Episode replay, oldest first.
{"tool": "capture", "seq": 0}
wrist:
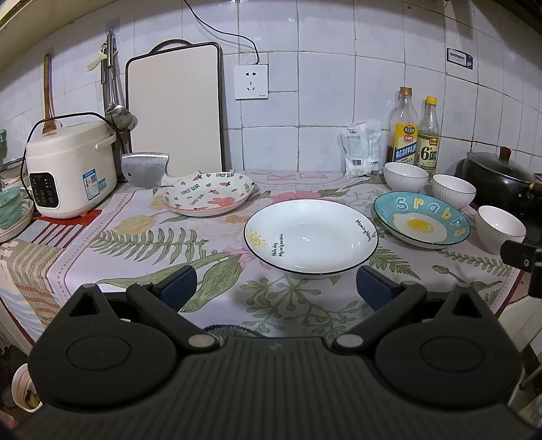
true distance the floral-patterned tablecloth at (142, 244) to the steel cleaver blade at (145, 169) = 305 mm
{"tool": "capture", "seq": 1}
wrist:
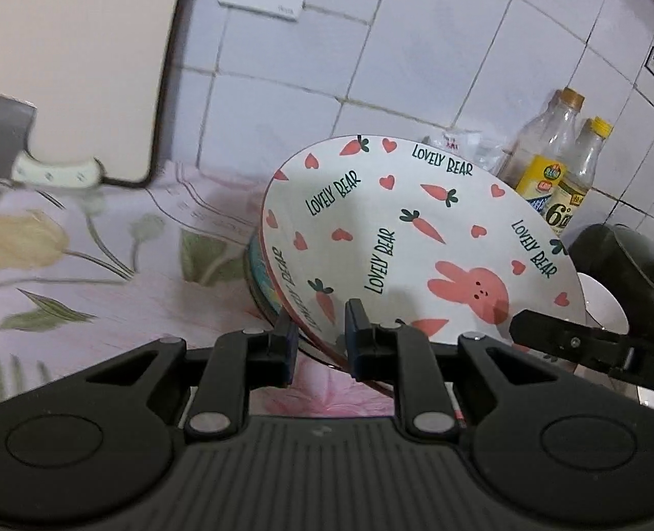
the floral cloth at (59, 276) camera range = 268 mm
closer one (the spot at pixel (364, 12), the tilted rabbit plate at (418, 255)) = the tilted rabbit plate at (418, 255)
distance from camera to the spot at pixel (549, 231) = 229 mm
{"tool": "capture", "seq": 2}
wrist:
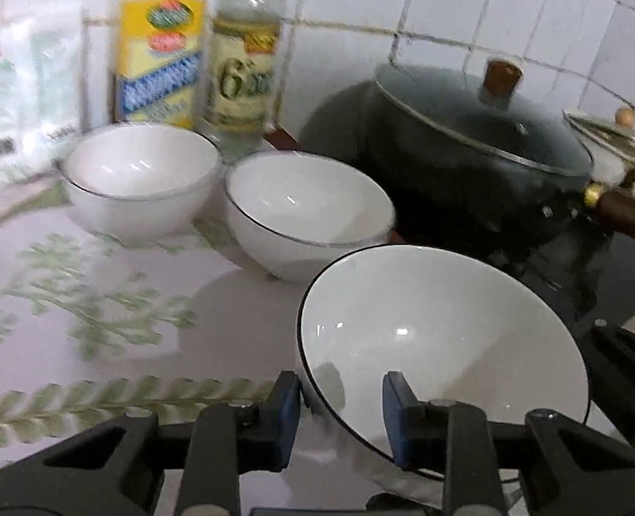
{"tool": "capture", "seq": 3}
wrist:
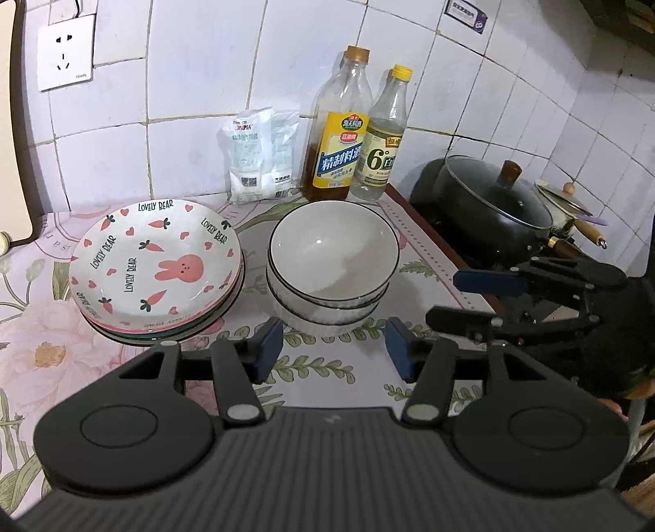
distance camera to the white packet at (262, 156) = 424 mm
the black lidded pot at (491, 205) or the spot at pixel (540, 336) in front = the spot at pixel (540, 336)
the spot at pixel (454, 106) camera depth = 557 mm
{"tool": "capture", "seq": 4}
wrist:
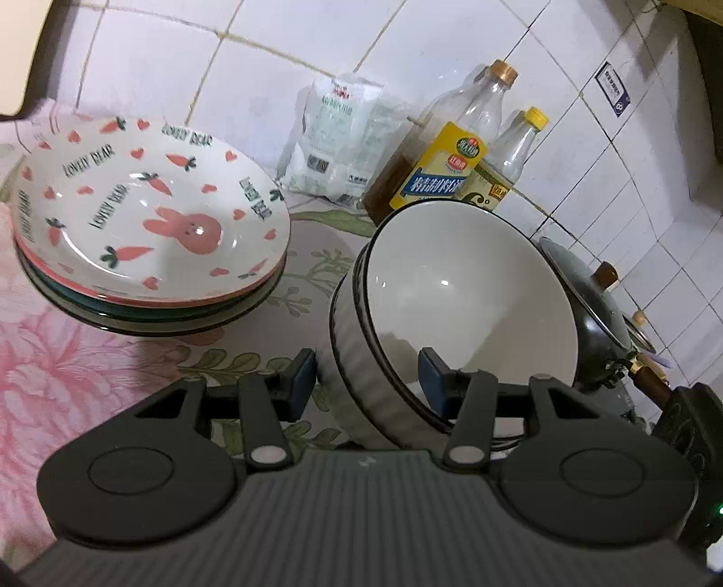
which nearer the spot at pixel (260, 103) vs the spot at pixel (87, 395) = the spot at pixel (87, 395)
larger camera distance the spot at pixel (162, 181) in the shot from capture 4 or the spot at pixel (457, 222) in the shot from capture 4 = the spot at pixel (162, 181) in the shot from capture 4
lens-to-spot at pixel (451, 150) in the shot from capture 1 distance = 440 mm
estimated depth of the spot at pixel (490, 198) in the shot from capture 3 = 458 mm
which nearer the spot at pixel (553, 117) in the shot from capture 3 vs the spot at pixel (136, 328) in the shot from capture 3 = the spot at pixel (136, 328) in the shot from capture 3
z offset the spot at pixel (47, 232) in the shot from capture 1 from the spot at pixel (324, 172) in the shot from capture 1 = 65 mm
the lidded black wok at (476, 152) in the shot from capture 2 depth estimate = 362 mm
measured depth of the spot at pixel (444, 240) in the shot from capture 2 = 422 mm
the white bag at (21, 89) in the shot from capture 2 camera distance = 312 mm
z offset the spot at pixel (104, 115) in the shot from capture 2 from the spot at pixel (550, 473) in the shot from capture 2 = 338 mm
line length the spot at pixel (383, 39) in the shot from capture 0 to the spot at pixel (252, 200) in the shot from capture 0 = 560 mm
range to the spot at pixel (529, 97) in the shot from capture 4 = 386 mm
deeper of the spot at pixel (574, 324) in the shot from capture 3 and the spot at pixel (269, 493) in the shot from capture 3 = the spot at pixel (574, 324) in the shot from capture 3
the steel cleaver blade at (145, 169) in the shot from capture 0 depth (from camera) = 622 mm
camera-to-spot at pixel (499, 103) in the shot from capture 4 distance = 344 mm
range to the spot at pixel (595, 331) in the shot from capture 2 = 212 mm
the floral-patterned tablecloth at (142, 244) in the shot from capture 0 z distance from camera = 399 mm
